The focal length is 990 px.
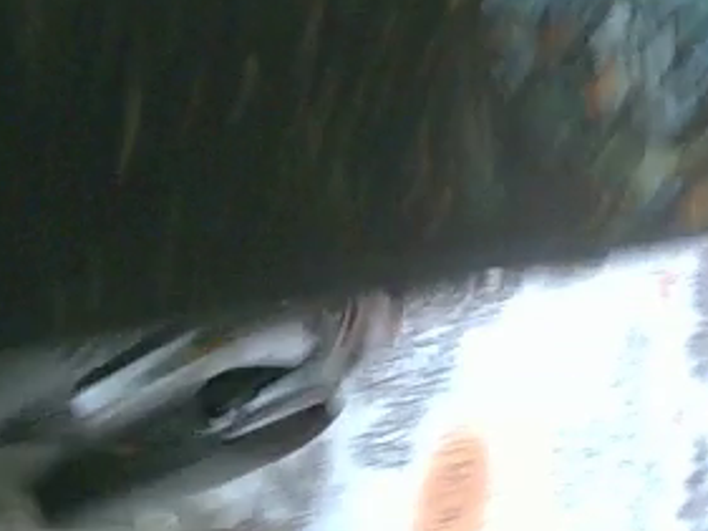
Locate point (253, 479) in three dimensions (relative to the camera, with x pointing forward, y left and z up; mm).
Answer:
(193, 19, -40)

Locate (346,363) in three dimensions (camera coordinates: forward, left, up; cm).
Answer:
(21.1, 0.1, -2.1)

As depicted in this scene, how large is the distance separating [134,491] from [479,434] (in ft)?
0.37

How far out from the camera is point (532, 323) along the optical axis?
274 mm

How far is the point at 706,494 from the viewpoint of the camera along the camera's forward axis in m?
0.42

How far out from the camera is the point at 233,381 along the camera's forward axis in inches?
7.31

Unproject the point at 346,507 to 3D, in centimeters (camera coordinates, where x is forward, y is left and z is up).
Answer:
(21.7, 0.1, -5.2)

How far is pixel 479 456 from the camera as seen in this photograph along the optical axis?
261 mm

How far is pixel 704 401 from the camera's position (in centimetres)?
40.4

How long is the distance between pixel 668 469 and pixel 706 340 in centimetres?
5.8

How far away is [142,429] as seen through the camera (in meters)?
0.17

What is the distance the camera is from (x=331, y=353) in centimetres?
20.7

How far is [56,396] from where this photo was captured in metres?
0.16

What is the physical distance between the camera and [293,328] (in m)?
0.20
